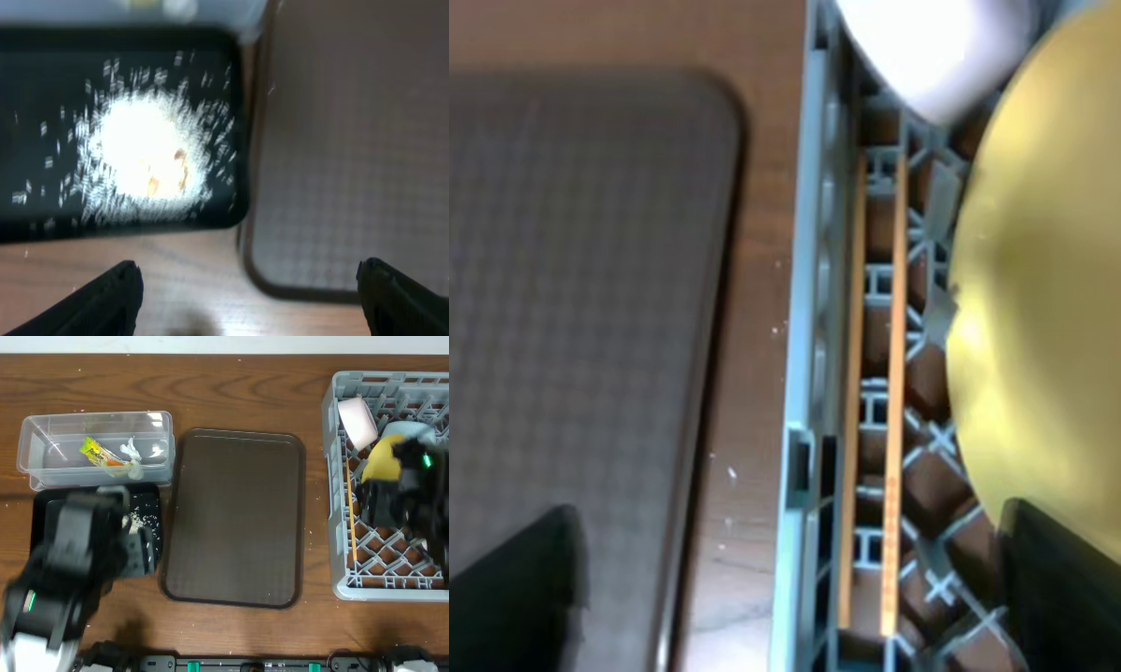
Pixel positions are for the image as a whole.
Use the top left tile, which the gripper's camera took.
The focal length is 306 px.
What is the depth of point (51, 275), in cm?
28.3
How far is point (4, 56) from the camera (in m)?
0.289
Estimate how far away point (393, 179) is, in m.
0.324
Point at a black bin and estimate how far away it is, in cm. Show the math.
Location: (1, 147)
Opposite edges: (96, 29), (96, 236)
Apparent size = 236 - 29 = 207 px
Actual size ≈ 19.0 cm
Distance = focal length · actual size / apparent size = 306 · 19.0 / 207 = 28.1 cm
